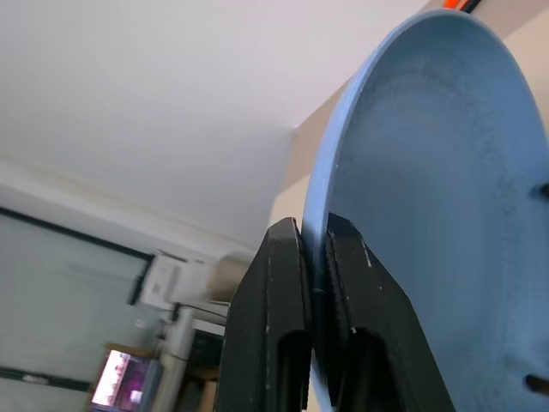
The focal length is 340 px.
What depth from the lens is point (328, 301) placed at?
0.07 meters

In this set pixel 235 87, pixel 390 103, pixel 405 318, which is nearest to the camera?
pixel 405 318

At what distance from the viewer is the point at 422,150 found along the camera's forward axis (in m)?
0.14

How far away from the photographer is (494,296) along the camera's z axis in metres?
0.17

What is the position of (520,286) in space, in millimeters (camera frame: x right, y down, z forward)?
(128, 41, 172)

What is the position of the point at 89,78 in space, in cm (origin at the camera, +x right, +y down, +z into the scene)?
(-46.4, -32.6, 85.8)

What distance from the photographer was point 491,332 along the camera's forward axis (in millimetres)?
161

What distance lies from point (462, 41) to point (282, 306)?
13.7cm

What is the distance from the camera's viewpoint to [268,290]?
0.06 metres

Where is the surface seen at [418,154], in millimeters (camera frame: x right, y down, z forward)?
(62, -22, 143)

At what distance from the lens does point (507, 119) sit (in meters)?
0.17

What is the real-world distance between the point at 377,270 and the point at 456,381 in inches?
4.49

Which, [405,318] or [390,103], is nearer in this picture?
[405,318]

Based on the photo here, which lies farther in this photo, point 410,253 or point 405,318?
point 410,253

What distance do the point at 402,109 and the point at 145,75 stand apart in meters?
0.82

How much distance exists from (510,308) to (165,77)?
818mm

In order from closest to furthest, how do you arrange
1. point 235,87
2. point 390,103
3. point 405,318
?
1. point 405,318
2. point 390,103
3. point 235,87

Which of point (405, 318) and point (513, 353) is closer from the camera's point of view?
point (405, 318)

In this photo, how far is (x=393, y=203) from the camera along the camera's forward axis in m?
0.13

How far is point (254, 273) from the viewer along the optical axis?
0.07 m

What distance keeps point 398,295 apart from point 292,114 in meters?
0.81

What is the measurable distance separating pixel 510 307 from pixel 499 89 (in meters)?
0.11

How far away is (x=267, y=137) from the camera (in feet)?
3.06
